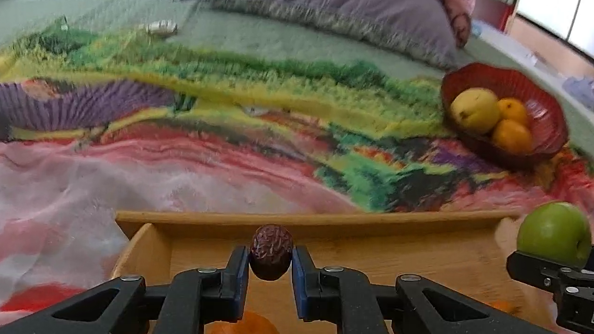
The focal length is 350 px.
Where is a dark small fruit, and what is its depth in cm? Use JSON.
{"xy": [273, 241], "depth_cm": 14.5}
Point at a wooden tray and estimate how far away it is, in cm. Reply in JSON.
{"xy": [453, 249], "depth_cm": 27.8}
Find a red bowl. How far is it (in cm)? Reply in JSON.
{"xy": [550, 130], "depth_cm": 41.0}
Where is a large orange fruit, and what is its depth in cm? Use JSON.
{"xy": [510, 134], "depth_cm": 40.6}
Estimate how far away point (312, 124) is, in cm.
41.7
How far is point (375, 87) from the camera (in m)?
0.52
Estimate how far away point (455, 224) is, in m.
0.29
